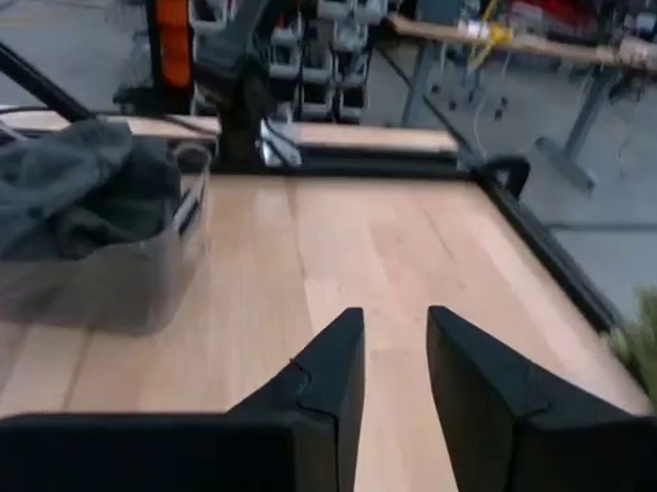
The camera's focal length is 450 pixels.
The spot at (163, 73) and the spot at (441, 146): which of them is farther from the lens?
Options: the spot at (441, 146) | the spot at (163, 73)
Answer:
the spot at (163, 73)
Let me check the distance from the spot at (331, 142) to the spot at (441, 146).
Options: 27.3 centimetres | 12.8 centimetres | 18.7 centimetres | 8.7 centimetres
Answer:
18.7 centimetres
Is the spot at (28, 47) or the spot at (275, 53) the nearer one?
Options: the spot at (28, 47) | the spot at (275, 53)
Answer:
the spot at (275, 53)
Ranking the spot at (331, 142) and the spot at (4, 289) by distance from the camera, which comes out farther?
Options: the spot at (4, 289) | the spot at (331, 142)
Answer:
the spot at (331, 142)
